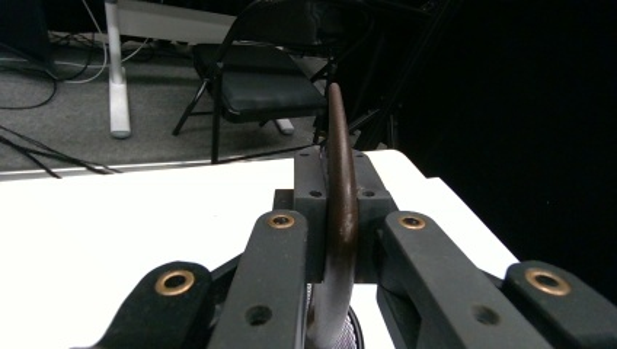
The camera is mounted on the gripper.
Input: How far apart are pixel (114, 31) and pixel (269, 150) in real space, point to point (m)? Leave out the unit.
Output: 0.788
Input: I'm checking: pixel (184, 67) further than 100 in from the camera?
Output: no
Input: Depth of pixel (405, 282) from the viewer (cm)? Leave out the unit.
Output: 6.5
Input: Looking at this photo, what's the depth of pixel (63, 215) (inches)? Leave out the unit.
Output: 12.5
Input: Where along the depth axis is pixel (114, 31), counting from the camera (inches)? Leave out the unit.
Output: 49.5
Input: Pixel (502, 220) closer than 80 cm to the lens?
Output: no
